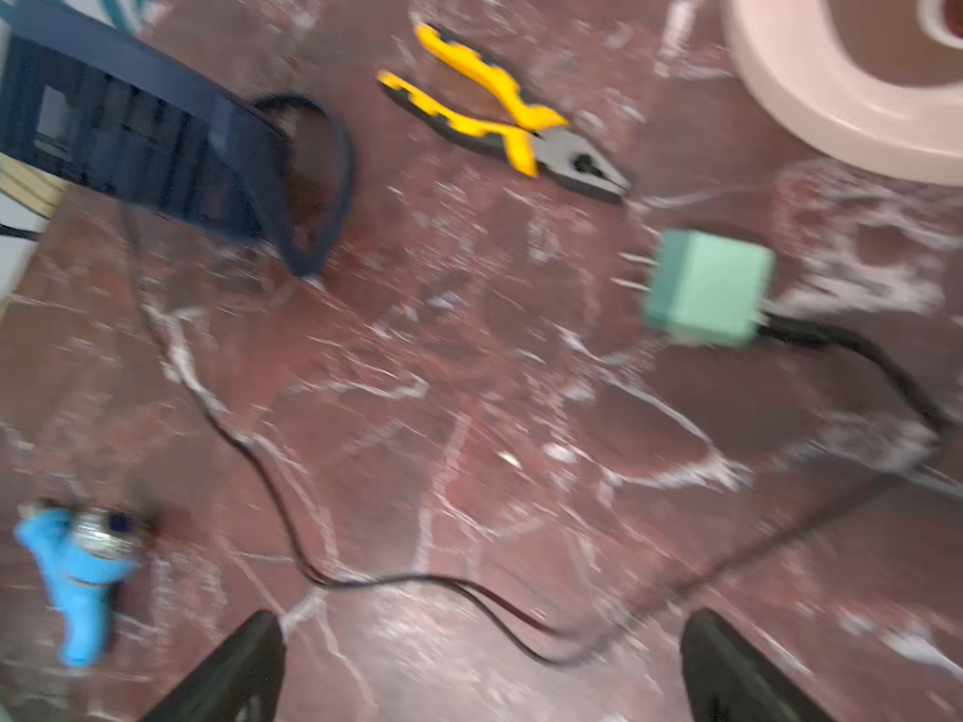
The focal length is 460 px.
Compute the left/right, up/down and forward/back components of the move to the small navy desk fan at pixel (111,117), in the hand frame.
=> left by 172 millimetres, then up by 93 millimetres, then forward by 172 millimetres
